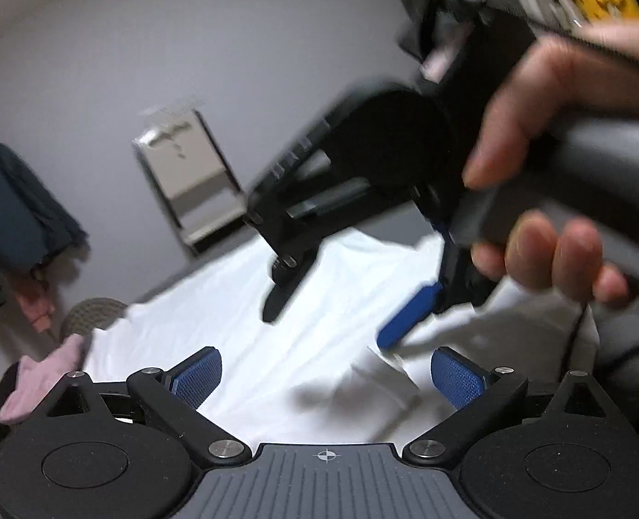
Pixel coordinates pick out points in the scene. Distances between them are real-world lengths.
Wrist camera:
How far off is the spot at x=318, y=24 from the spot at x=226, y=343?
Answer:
204.7 centimeters.
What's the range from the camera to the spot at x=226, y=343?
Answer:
32.4 centimeters.
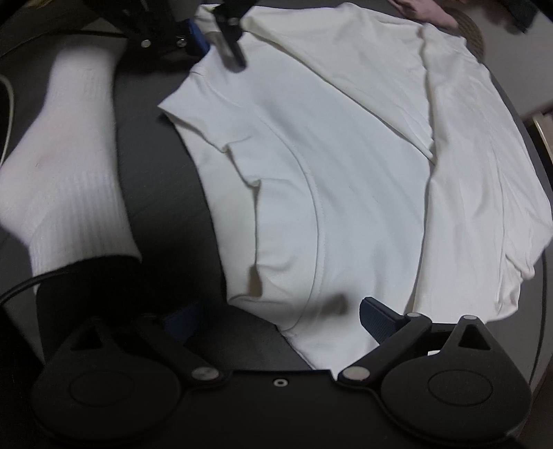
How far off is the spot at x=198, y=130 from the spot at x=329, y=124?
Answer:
9.5 centimeters.
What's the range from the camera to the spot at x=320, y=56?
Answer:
18.9 centimeters.
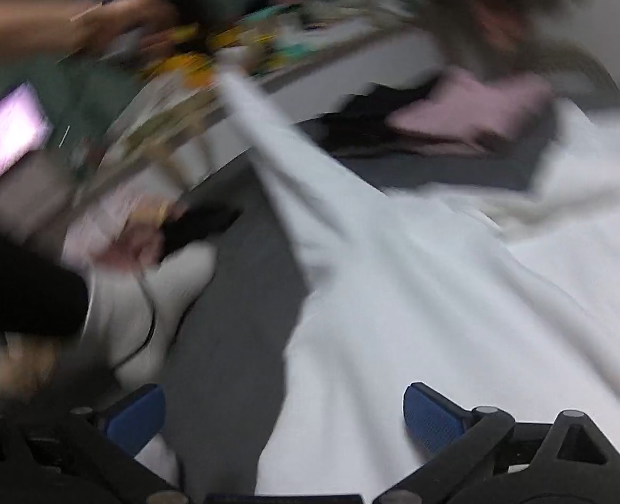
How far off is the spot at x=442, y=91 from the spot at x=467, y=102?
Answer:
8.6 centimeters.
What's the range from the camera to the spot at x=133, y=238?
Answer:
56.4 centimeters.
